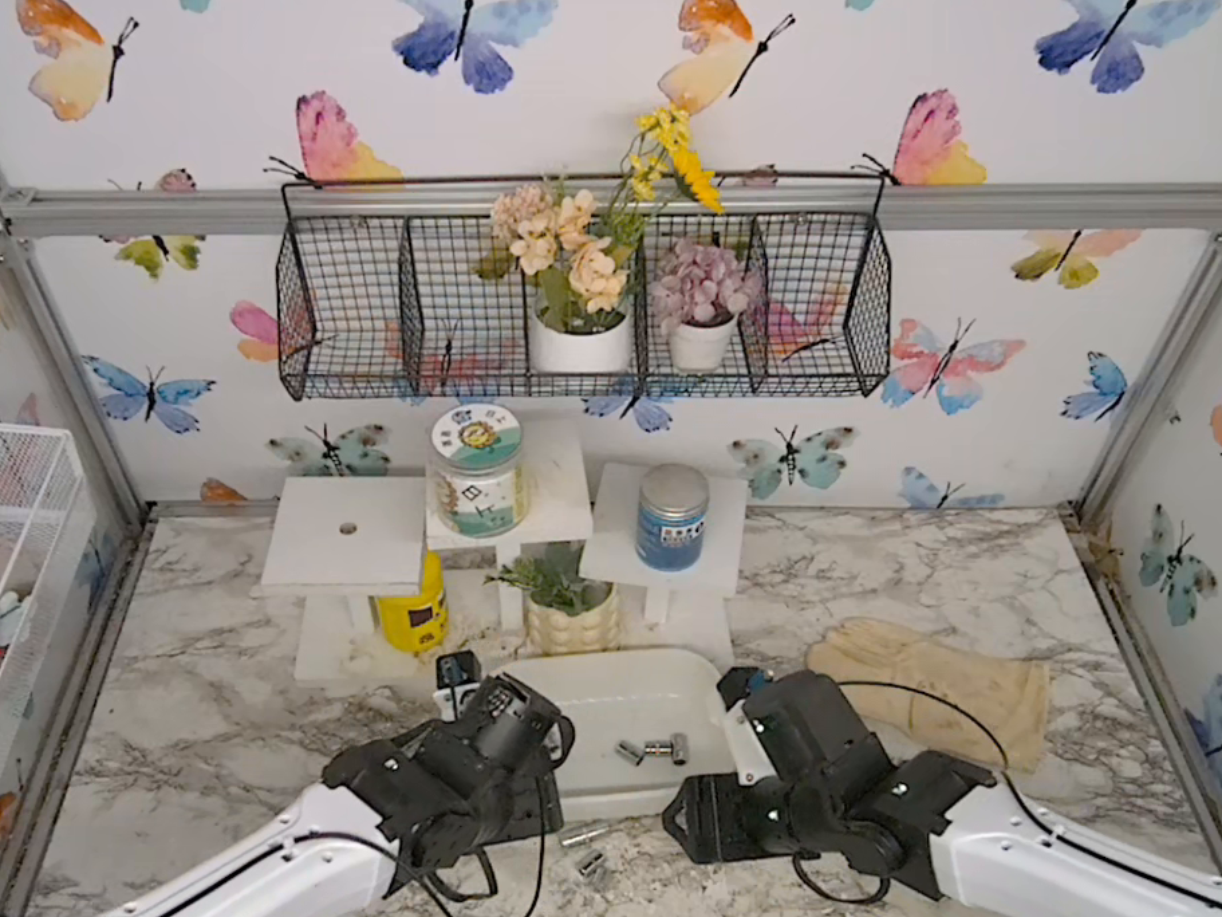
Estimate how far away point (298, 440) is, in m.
1.203
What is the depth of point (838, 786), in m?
0.657
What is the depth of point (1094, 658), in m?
1.100
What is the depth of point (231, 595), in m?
1.161
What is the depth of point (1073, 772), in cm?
100.8
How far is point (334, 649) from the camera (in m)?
1.089
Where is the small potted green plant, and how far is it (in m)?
(562, 616), 1.008 m
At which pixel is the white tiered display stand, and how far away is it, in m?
(339, 544), 0.991 m
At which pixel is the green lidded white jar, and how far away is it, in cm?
(477, 448), 84.1 cm
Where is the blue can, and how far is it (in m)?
(670, 507), 0.906 m
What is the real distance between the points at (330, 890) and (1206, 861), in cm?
84.2
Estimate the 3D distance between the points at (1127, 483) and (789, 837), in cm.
77.3
